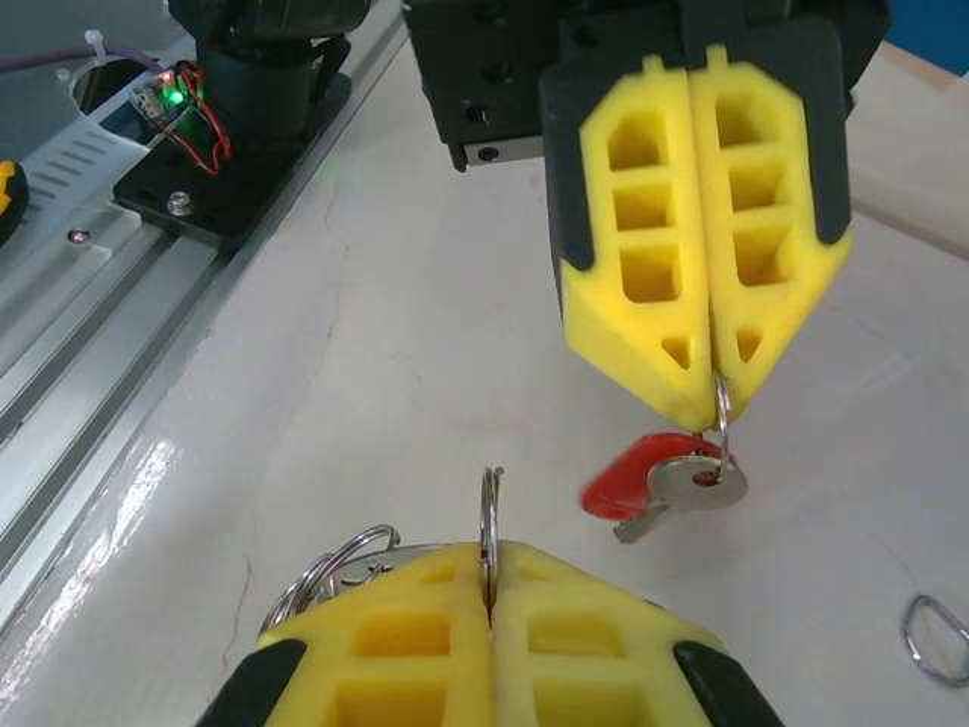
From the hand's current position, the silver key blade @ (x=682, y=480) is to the right.
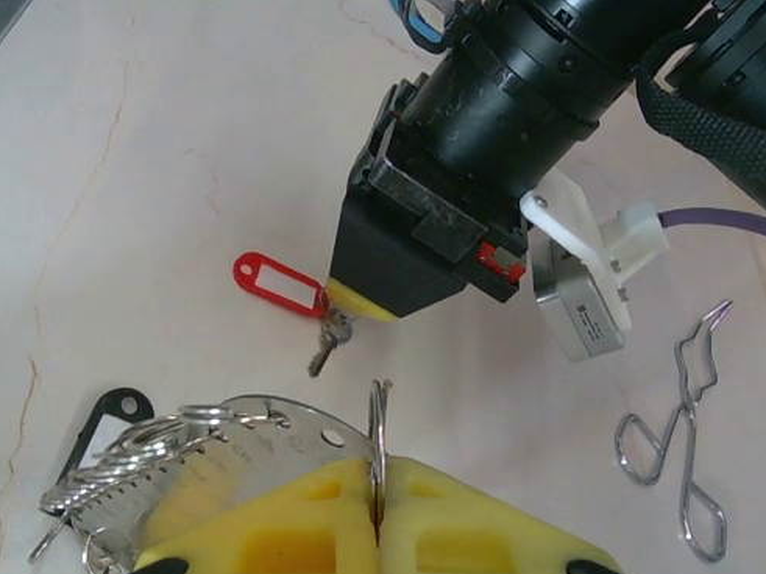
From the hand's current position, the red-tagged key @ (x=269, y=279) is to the left.
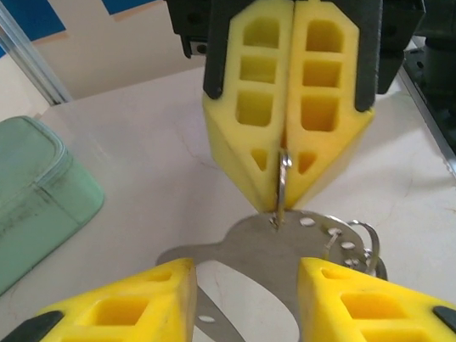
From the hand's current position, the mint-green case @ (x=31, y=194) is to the left.
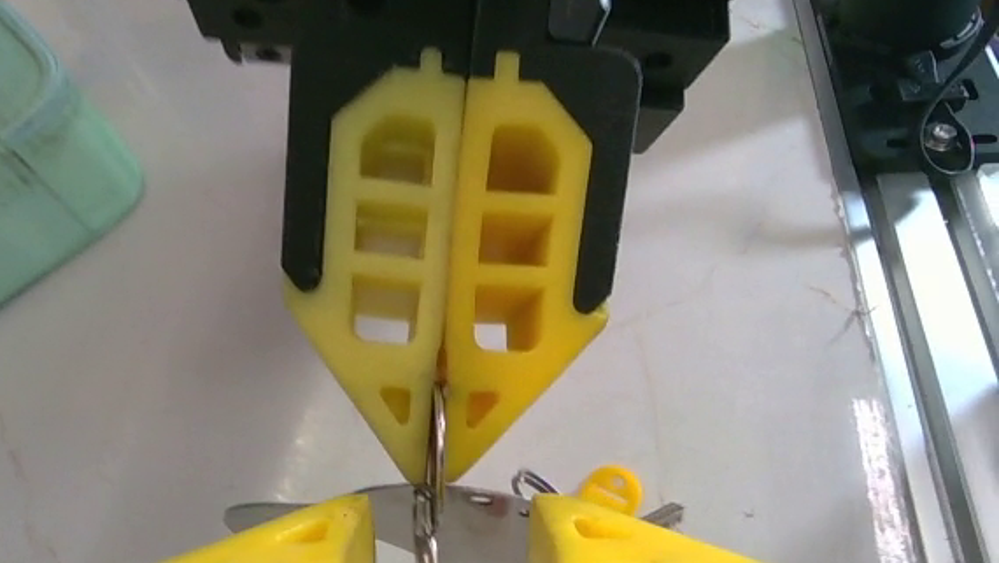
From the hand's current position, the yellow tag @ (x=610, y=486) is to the right.
